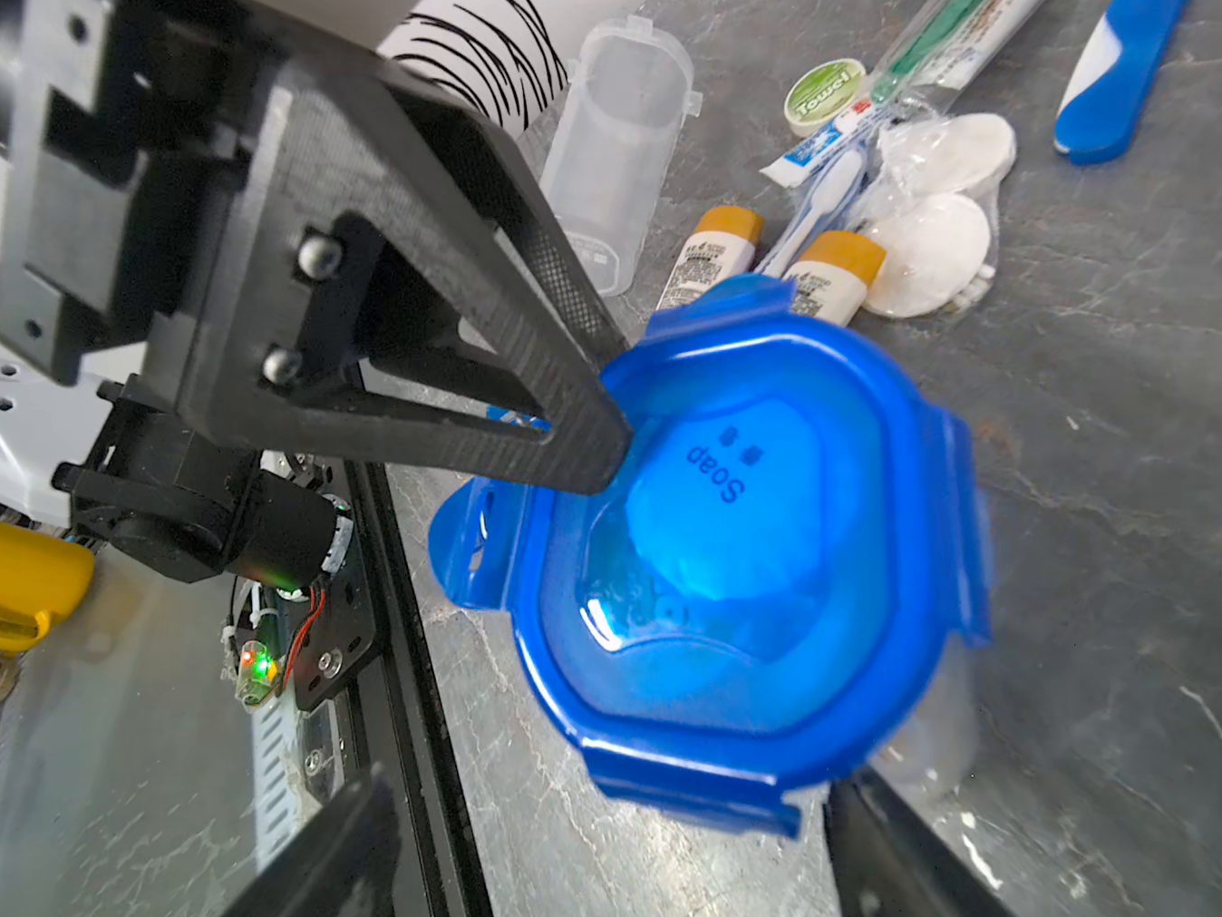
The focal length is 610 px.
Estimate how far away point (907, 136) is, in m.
0.281
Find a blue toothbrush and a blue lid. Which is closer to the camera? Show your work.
Blue toothbrush: at (1126, 63), depth ~ 25.8 cm
Blue lid: at (719, 547), depth ~ 10.8 cm
Comparison: 10.8 < 25.8
Closer to the camera: blue lid
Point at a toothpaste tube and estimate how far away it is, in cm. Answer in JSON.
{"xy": [809, 151], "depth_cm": 31.4}
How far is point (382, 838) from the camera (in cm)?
8.6
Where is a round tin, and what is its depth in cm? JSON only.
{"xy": [826, 92], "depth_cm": 35.0}
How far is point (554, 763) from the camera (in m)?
0.269
